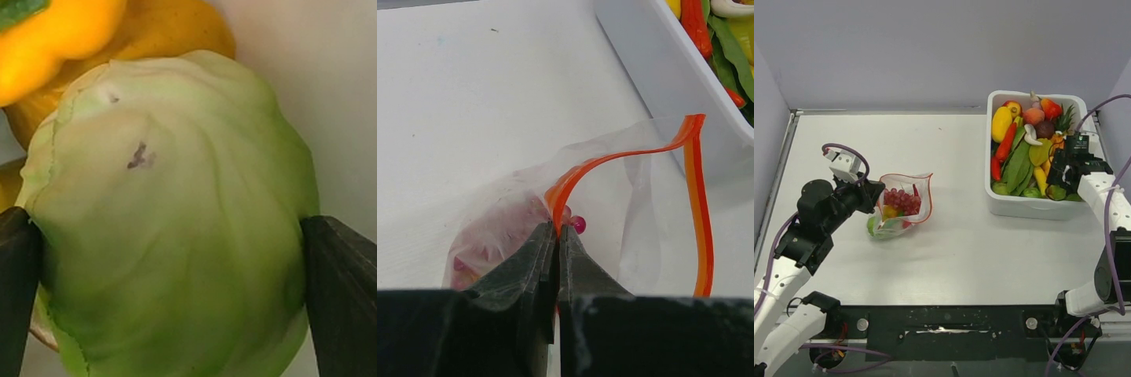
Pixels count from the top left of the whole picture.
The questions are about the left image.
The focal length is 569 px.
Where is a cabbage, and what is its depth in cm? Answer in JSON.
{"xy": [166, 195], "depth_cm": 12.5}
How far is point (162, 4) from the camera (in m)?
0.196
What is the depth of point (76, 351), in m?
0.131
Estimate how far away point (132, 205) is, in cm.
12.4
